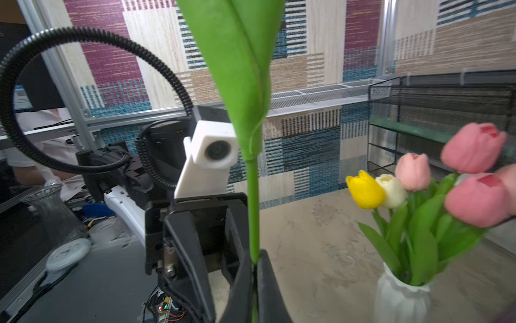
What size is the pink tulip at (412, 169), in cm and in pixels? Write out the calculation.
Actual size ≈ 4.3 cm
Edge pixels: (412, 153), (412, 190)
Apparent size = 190 - 153 = 37 px
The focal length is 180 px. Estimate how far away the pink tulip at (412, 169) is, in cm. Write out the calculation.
Depth = focal length · actual size / apparent size = 180 · 4.3 / 37 = 20.9 cm
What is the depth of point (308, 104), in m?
0.62
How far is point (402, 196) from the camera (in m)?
0.23
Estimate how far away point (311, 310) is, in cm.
38.9
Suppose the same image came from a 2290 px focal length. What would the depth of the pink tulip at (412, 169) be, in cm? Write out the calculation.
Depth = focal length · actual size / apparent size = 2290 · 4.3 / 37 = 266.1 cm
